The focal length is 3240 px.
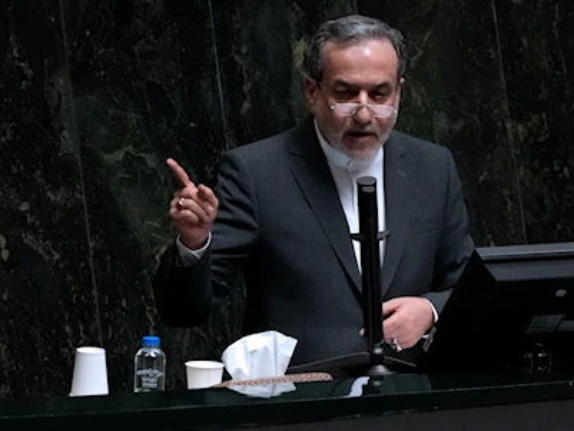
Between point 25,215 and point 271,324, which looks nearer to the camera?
point 271,324

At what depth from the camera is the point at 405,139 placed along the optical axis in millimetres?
8778

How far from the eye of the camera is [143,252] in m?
10.9

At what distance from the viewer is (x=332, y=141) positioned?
8.35 metres

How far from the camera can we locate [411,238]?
838 cm

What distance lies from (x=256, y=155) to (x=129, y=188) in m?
2.45

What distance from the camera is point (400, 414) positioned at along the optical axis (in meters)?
5.29

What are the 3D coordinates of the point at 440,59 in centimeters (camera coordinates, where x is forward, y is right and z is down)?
(1173, 55, -57)

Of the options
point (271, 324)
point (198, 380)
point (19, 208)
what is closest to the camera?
point (198, 380)

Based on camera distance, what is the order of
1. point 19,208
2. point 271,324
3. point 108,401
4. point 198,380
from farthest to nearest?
point 19,208, point 271,324, point 198,380, point 108,401

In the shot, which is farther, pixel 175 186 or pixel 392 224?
pixel 175 186

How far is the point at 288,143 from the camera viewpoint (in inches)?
336

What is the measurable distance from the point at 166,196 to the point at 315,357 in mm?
2890

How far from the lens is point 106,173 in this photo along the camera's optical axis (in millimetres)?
10790

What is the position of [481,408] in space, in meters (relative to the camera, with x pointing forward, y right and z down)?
(5.44, 0.33, 0.32)

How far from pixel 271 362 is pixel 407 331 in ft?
3.43

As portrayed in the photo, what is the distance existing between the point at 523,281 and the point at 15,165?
14.8 ft

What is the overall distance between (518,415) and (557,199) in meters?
6.46

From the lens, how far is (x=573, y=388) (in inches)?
221

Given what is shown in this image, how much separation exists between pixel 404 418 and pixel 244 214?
303 centimetres

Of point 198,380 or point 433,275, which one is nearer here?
point 198,380

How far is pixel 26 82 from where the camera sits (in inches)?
417

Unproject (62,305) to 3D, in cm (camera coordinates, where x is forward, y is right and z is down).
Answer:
(1057, -73, 29)
